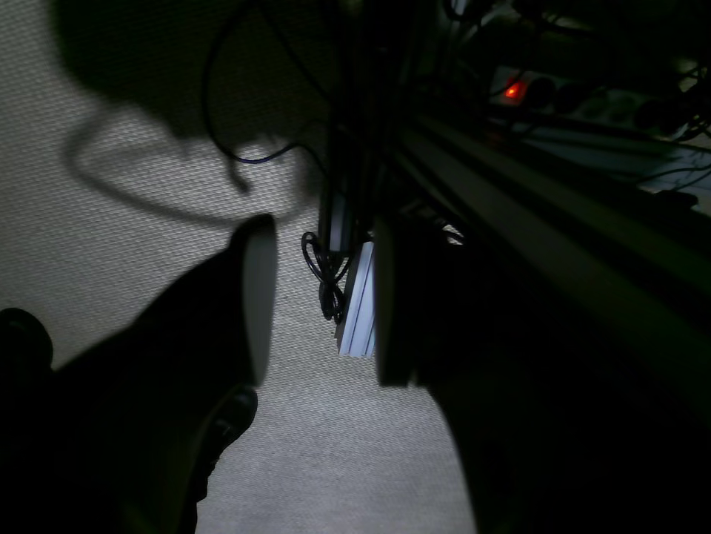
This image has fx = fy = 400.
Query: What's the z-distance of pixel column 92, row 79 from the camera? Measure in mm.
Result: 533 mm
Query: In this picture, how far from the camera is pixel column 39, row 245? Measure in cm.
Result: 63 cm
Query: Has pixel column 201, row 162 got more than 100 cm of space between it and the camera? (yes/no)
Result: no
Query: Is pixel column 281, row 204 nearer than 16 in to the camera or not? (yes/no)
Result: no
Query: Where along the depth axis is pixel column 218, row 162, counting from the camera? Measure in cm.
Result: 59 cm
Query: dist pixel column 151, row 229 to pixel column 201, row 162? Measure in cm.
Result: 14 cm
